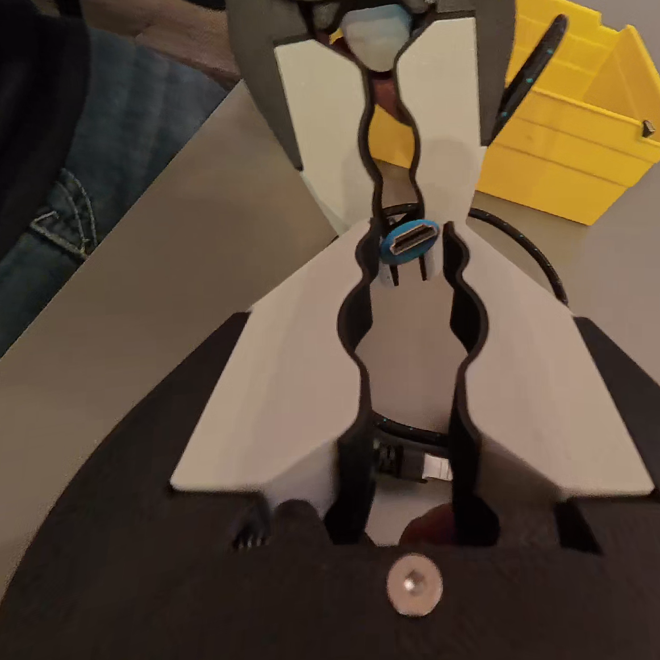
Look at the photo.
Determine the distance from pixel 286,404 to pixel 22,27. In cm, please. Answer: 37.1 cm.
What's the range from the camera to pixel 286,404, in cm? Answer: 7.9 cm.
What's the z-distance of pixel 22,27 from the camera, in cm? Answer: 31.7 cm.
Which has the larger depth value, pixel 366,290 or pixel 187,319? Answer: Pixel 187,319.
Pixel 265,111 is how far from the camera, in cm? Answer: 15.2 cm.
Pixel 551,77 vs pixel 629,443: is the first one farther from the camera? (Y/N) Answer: Y.
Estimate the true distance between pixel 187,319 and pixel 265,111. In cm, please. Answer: 14.1 cm.
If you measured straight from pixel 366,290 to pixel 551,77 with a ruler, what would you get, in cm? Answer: 46.5 cm.
